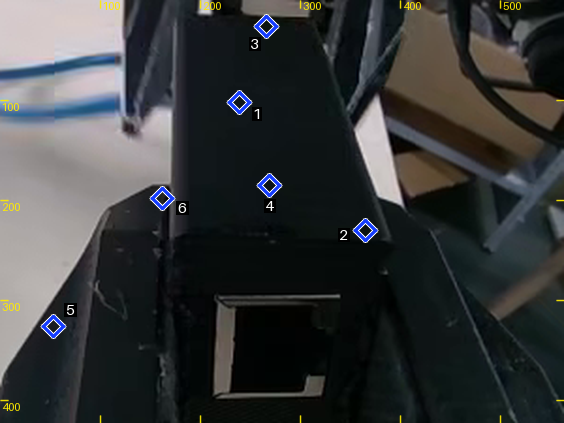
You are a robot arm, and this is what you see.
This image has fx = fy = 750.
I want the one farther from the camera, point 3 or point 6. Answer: point 3
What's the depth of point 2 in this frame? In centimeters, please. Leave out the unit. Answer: 7.0
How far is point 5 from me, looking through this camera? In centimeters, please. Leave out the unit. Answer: 6.7
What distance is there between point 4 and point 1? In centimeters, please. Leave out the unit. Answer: 1.6
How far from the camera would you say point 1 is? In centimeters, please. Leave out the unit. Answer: 8.4
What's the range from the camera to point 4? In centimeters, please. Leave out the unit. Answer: 7.3
